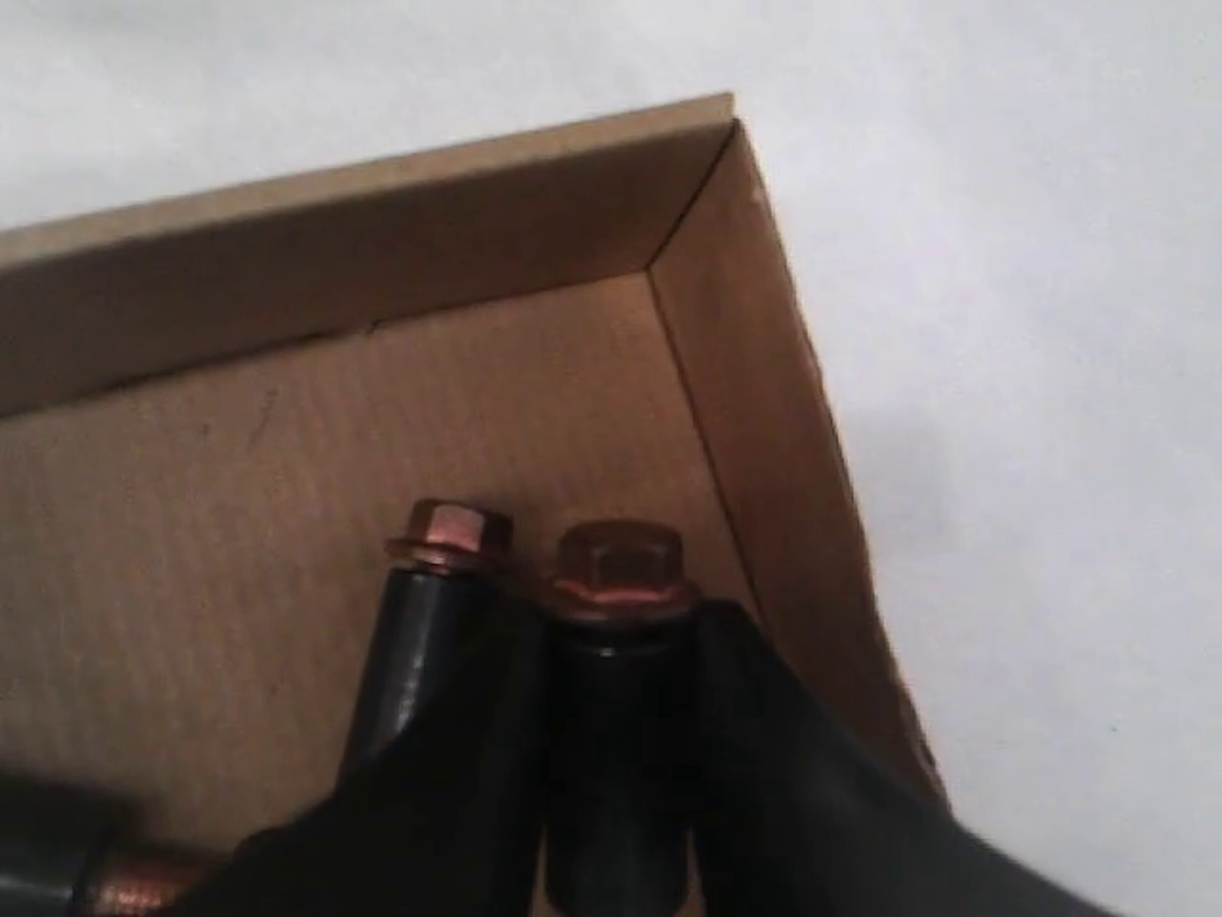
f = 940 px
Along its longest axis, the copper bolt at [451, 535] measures 1.6 cm.
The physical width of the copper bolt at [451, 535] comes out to 1.1 cm.
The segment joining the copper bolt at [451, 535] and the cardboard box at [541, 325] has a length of 4.7 cm.
